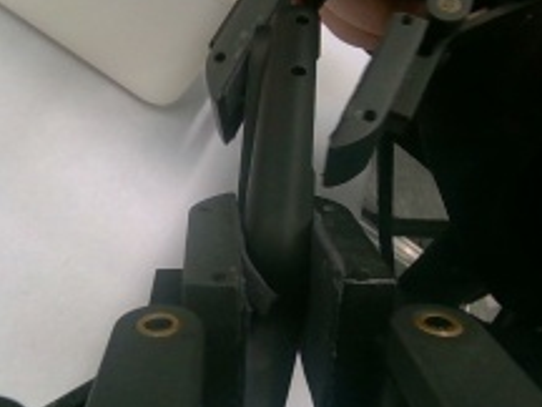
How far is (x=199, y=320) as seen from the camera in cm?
7.4

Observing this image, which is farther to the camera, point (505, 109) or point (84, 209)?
point (505, 109)

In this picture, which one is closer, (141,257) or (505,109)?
(141,257)

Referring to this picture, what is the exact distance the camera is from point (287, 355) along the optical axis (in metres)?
0.103

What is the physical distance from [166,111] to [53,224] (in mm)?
114

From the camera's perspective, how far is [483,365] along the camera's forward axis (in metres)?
0.066

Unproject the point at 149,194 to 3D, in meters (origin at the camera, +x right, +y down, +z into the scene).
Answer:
(-0.067, -0.005, 0.294)

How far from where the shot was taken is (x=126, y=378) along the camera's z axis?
0.061 m

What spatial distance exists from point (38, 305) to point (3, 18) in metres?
0.174

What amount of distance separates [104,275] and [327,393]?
19.2 cm

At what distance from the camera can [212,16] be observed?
0.278m

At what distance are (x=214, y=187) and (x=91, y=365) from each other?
0.136 meters

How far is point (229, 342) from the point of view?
80 millimetres

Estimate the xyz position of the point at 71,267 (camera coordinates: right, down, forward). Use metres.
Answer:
(-0.094, 0.030, 0.245)

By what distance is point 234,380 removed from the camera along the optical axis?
0.081m

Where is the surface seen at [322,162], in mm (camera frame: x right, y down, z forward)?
(35, -29, 396)

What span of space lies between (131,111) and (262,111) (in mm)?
220

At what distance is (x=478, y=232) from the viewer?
359 mm

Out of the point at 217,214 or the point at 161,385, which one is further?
the point at 217,214

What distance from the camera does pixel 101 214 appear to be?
269 mm

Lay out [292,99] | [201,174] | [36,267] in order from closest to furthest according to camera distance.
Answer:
[292,99] → [36,267] → [201,174]

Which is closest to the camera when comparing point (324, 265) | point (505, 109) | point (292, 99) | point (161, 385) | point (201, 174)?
point (161, 385)

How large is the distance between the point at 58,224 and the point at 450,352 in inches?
8.75
